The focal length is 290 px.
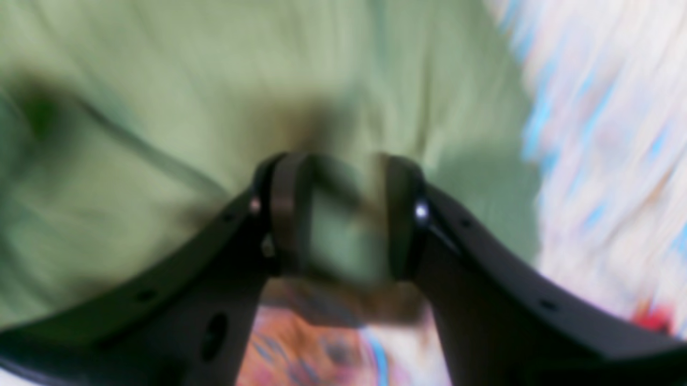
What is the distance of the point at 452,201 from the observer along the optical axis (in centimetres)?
8.9

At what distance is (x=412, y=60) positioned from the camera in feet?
0.41

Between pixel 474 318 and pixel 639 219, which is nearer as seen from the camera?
pixel 474 318

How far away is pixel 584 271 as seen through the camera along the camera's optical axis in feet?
0.43

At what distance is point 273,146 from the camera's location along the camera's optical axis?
0.13 m

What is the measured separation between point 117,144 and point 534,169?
18.9 centimetres

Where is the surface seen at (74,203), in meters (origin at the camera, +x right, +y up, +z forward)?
(-0.131, -0.005, 0.141)

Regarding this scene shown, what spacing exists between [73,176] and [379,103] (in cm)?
14.8

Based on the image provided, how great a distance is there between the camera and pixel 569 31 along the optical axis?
0.12 metres

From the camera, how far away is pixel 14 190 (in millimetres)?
141

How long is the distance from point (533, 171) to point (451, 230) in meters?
0.08

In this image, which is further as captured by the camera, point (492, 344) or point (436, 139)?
point (436, 139)

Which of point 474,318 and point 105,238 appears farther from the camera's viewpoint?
point 105,238

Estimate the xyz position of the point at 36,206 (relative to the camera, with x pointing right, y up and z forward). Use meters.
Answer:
(-0.151, -0.006, 0.143)

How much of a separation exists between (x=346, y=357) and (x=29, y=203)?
0.17 m

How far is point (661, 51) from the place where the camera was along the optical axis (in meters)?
0.12

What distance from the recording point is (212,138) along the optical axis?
0.439 feet

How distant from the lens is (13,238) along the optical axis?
0.14m

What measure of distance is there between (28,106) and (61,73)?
0.072 feet

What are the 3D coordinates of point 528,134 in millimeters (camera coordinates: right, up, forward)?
(79, 25, 125)

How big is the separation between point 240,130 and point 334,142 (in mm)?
43
